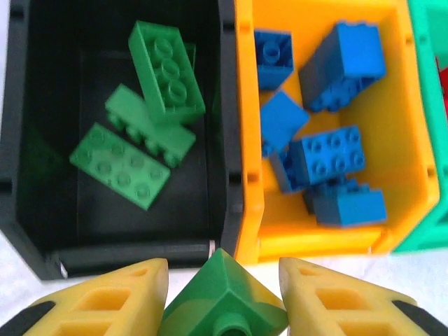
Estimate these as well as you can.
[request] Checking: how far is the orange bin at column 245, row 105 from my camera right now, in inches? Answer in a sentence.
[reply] The distance between the lens and the orange bin at column 245, row 105 is 6.0 in.
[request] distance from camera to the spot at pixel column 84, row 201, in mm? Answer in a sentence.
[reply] The depth of the spot at pixel column 84, row 201 is 205 mm.
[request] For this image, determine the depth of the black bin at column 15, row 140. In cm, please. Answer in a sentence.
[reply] Along the camera's viewing axis, the black bin at column 15, row 140 is 13.4 cm out.
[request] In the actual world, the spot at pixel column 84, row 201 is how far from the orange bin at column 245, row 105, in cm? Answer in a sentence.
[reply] From the spot at pixel column 84, row 201 to the orange bin at column 245, row 105 it is 14.1 cm.
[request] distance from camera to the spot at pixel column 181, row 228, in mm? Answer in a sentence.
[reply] Along the camera's viewing axis, the spot at pixel column 181, row 228 is 214 mm out.
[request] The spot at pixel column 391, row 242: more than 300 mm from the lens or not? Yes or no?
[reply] no
